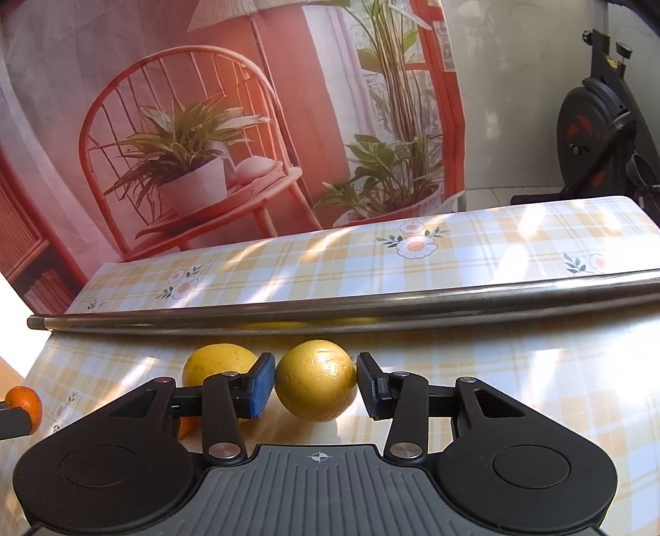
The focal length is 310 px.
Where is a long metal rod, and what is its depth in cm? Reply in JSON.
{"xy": [420, 309], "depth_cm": 20.1}
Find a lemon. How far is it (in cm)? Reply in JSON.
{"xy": [211, 360], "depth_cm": 18.7}
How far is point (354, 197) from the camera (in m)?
0.73
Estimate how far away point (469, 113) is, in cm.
95.5
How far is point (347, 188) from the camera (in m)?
0.71
